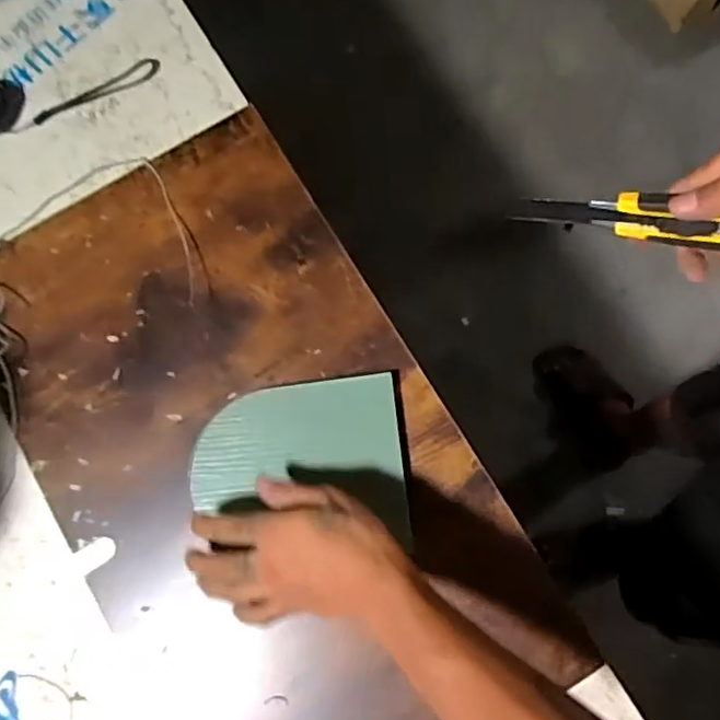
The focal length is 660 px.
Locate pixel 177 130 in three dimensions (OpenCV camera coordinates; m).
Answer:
(-0.168, -0.214, 0.638)

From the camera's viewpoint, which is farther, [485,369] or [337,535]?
[485,369]

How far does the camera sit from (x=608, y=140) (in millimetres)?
1652

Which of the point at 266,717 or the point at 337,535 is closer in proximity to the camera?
the point at 337,535

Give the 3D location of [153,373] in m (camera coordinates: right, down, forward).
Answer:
(-0.174, 0.012, 0.586)

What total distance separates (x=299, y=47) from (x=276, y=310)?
1269mm

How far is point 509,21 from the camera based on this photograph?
1.674m

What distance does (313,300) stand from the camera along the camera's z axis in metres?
0.587

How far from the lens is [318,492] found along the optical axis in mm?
483

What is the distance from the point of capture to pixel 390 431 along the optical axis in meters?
0.544

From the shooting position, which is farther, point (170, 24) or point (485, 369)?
point (485, 369)

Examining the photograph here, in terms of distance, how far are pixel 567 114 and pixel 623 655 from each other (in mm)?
1301

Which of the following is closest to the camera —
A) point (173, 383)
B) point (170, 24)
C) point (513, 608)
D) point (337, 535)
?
point (337, 535)

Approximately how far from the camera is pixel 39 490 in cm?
57.8

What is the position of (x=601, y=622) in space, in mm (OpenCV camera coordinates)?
(464, 504, 1233)

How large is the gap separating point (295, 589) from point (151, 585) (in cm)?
15.9

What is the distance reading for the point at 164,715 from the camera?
535 millimetres

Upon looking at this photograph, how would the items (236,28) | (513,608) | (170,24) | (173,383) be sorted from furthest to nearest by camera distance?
(236,28)
(170,24)
(173,383)
(513,608)

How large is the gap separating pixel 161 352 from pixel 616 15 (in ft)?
5.180

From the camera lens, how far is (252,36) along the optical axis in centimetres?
161.1

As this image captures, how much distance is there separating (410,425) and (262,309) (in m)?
0.165

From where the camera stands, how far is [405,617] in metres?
0.409

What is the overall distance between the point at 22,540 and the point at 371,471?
29.2 cm
